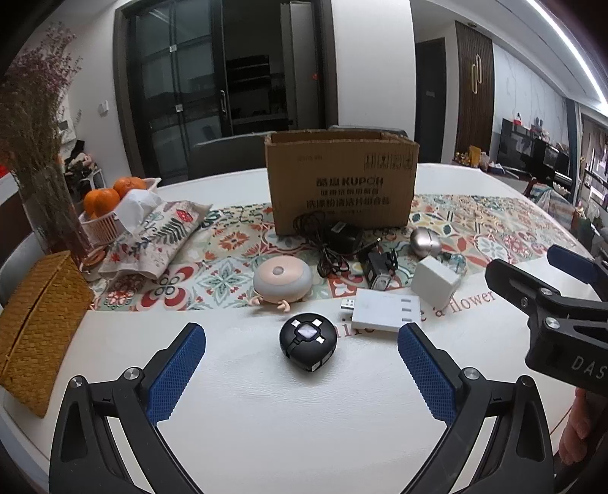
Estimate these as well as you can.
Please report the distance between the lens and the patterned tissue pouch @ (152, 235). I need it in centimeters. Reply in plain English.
Roughly 30.8 cm from the viewpoint.
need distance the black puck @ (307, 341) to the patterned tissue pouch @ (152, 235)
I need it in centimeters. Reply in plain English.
Looks like 28.2 cm.
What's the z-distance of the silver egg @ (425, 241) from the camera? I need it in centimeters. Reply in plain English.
It's 30.7 cm away.
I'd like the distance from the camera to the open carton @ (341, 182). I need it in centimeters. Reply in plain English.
The open carton @ (341, 182) sits about 32.0 cm away.
